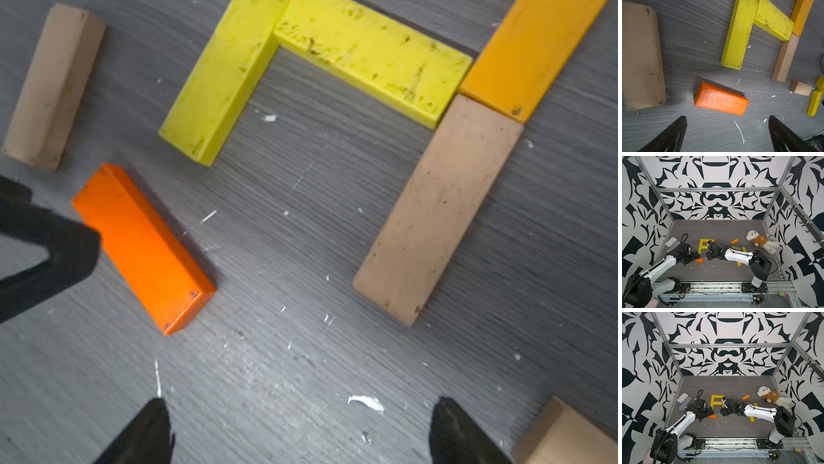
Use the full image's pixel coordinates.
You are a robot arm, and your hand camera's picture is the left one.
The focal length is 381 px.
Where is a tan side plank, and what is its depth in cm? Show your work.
Location: (438, 209)
Edge pixels: (379, 306), (492, 109)
Span in pixels = sqrt((492 - 379)^2 + (306 - 109)^2) = 227 px
True span ≈ 8.8 cm
Distance from the camera = focal length * true span / span in pixels = 381 * 8.8 / 227 = 14.8 cm
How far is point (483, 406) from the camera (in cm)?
15.7
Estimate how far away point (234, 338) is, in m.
0.19
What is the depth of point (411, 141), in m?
0.18
